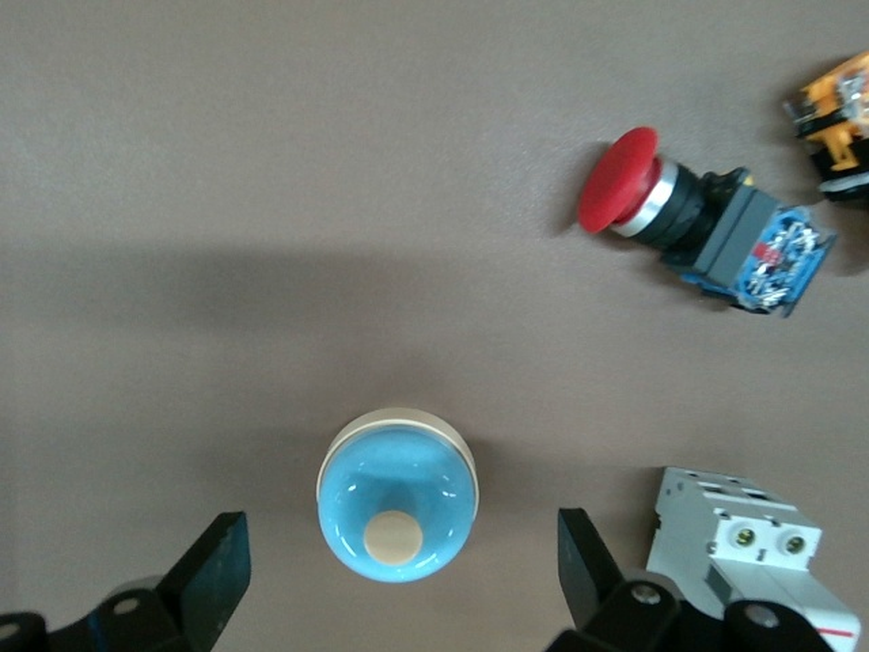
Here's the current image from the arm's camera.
**Does the end effector have to travel left to line up with the white circuit breaker seen at [733, 537]?**
no

**Please find the distance between the red pushbutton seen at [693, 218] and the gripper's fingertips.**
5.3 in

**Approach-axis distance from fingertips to the white circuit breaker seen at [733, 537], please.**
0.4 in

